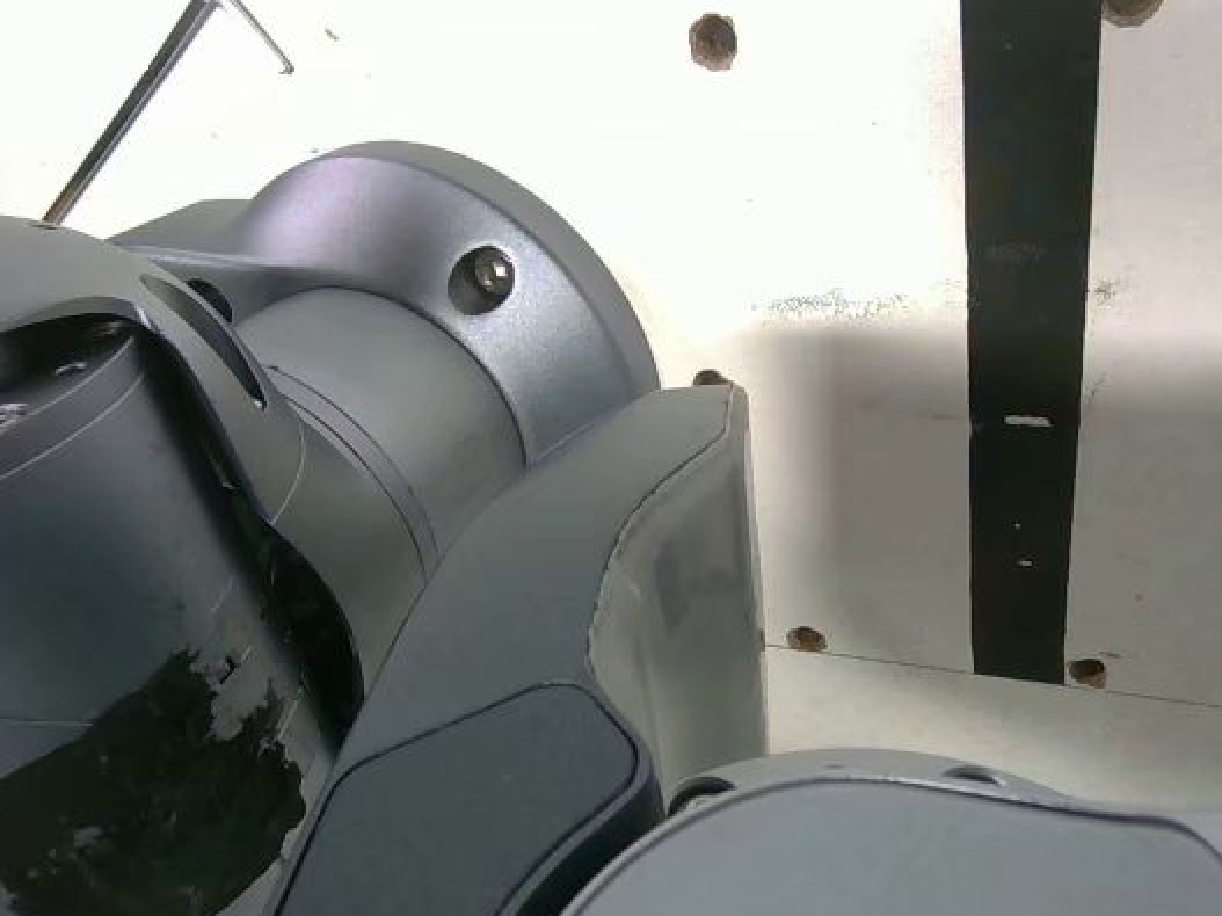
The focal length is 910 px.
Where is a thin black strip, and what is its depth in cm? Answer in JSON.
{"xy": [1023, 293], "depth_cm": 15.7}
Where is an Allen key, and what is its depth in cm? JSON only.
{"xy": [151, 82], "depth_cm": 19.0}
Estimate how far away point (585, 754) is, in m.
0.07
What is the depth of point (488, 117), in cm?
17.0
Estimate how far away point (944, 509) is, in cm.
18.7
